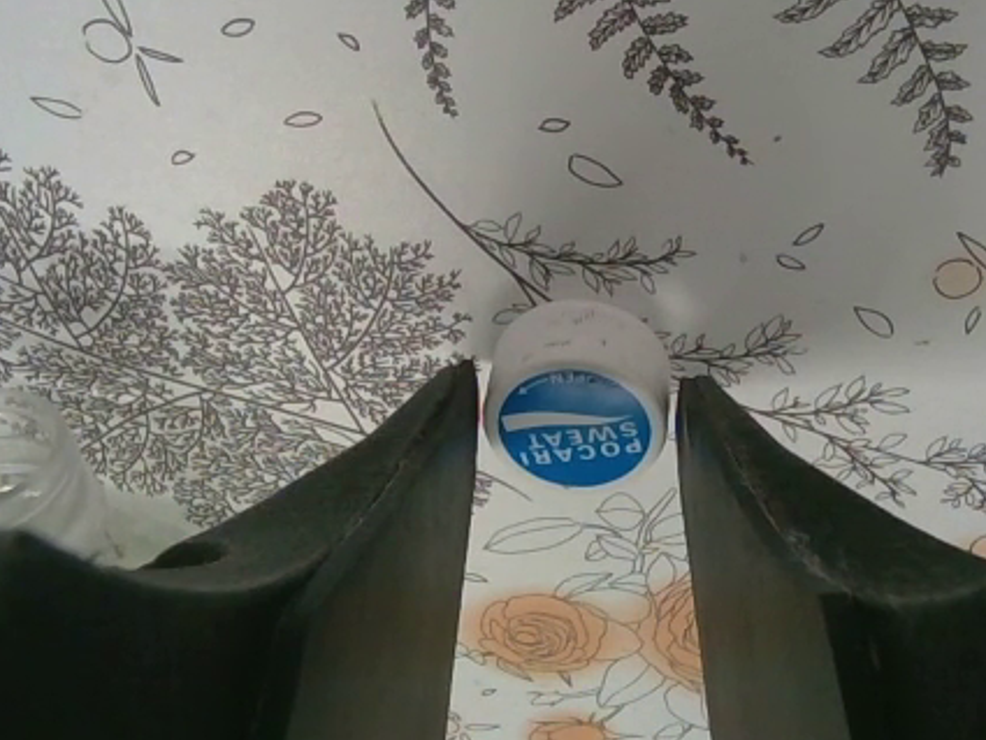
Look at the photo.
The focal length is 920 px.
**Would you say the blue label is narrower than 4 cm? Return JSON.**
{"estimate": true}

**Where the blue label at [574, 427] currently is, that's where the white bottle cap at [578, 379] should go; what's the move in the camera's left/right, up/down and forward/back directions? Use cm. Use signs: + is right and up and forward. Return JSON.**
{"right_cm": -0.1, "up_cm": -0.8, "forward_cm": 0.4}

